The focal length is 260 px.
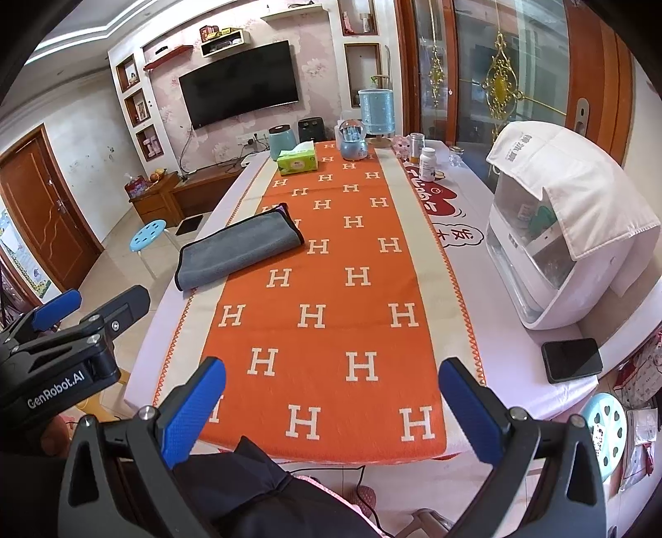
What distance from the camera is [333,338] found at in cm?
38.4

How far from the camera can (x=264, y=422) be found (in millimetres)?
304

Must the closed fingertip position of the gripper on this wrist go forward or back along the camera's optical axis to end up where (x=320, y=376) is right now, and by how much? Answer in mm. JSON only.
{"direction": "forward", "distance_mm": 214}

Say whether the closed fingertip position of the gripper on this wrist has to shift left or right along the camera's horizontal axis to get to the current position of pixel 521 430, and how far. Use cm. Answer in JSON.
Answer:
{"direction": "right", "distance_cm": 6.0}

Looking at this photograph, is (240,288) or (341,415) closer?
(341,415)

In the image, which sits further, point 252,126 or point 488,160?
point 252,126

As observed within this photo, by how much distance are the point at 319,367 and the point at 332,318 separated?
0.286 ft

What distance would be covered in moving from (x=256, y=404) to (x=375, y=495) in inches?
32.10

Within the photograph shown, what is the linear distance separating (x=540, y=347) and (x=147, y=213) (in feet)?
10.075

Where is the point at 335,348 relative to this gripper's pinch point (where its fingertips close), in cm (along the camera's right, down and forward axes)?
(0.4, 5.9, 24.3)

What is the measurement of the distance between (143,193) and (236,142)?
3.611 ft

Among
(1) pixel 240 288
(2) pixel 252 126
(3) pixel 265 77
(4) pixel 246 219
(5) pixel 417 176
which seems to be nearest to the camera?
(1) pixel 240 288

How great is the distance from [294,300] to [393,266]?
0.640 ft

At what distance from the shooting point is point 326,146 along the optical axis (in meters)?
1.001

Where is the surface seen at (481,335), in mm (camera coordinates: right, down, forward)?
(238, 82, 348)

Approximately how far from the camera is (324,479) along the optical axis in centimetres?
78.7

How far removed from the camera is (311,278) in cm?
47.4

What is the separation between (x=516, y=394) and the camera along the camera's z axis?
273 mm

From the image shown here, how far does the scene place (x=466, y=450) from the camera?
9.78 inches

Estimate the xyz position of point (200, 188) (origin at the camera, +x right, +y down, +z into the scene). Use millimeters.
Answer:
(-1292, -947, 2110)

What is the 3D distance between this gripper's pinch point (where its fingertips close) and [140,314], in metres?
0.117

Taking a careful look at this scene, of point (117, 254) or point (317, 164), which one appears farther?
point (117, 254)

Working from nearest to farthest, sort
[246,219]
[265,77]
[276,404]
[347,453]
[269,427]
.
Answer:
1. [347,453]
2. [269,427]
3. [276,404]
4. [246,219]
5. [265,77]

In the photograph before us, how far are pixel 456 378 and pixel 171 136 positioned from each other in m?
3.044

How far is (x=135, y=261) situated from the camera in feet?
6.521

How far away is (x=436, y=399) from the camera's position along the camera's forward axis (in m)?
0.296

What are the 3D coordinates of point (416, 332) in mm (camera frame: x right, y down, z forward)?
(131, 74, 372)
